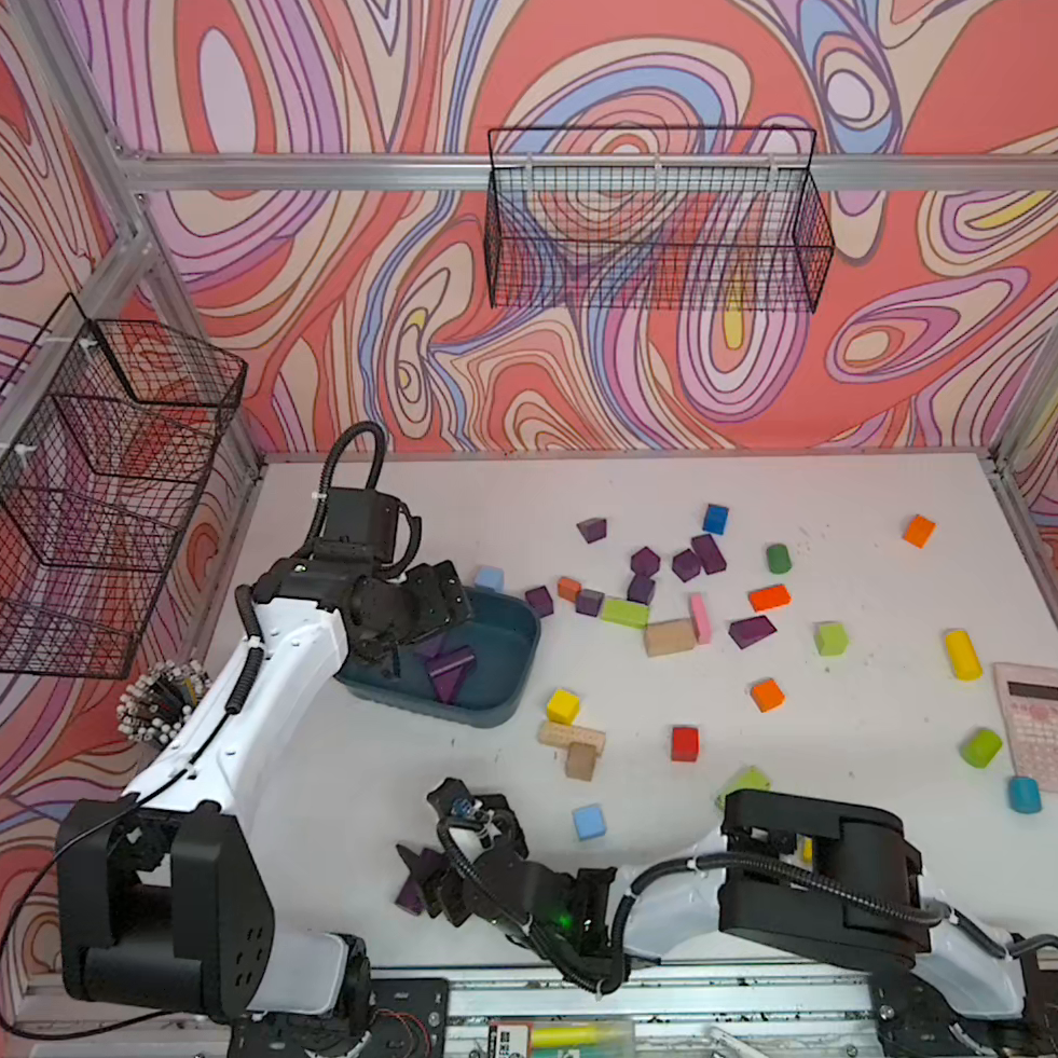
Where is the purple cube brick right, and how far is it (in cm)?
(711, 557), 109.6 cm
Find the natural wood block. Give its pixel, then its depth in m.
(662, 639), 1.010 m
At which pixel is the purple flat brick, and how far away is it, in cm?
(745, 632), 101.8 cm
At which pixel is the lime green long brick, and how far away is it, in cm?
(629, 613), 104.3 cm
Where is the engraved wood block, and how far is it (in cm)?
(557, 734), 92.2 cm
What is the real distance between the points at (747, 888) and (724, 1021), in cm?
34.9
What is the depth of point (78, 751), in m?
0.860
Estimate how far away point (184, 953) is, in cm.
42.0
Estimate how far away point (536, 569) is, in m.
1.087
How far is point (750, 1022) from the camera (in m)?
0.762
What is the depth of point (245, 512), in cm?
121.9
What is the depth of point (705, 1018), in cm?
76.4
